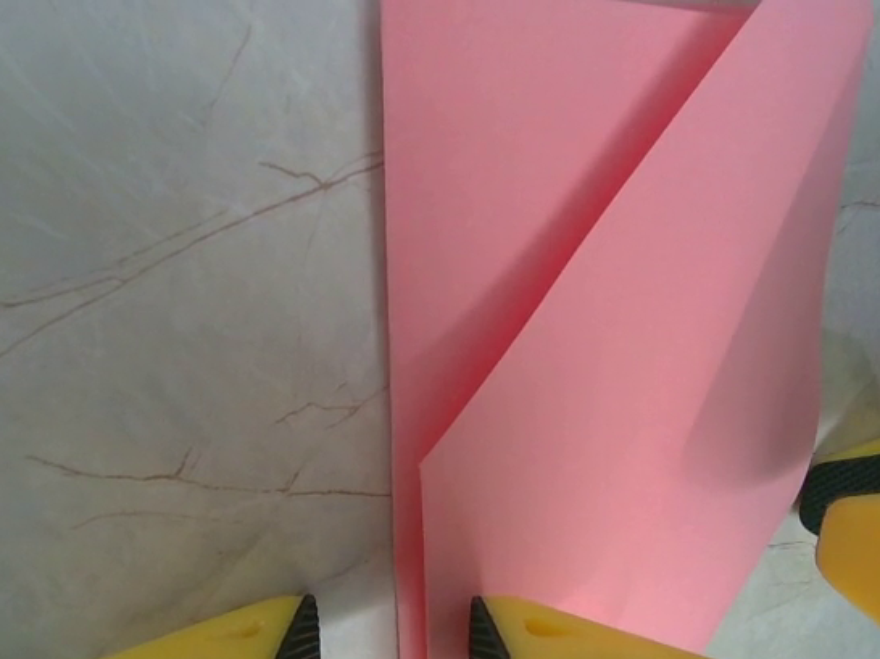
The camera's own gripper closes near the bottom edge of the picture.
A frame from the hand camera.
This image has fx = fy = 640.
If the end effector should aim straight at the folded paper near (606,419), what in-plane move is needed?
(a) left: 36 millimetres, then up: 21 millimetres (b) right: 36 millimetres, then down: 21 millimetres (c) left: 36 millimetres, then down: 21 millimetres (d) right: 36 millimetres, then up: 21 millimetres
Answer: (d)
